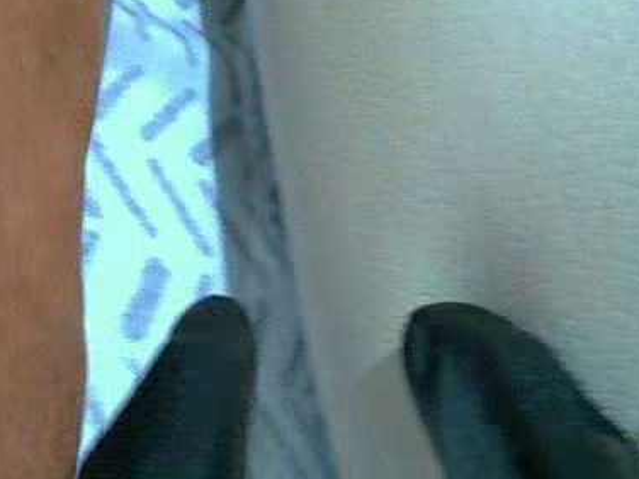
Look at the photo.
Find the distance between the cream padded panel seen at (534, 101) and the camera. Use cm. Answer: 10.5cm
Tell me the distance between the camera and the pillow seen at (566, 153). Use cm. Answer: 9.9cm
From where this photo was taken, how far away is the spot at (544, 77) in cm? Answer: 10.5cm
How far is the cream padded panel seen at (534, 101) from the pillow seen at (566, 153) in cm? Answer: 1.1cm
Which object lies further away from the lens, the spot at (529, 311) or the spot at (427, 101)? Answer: the spot at (427, 101)
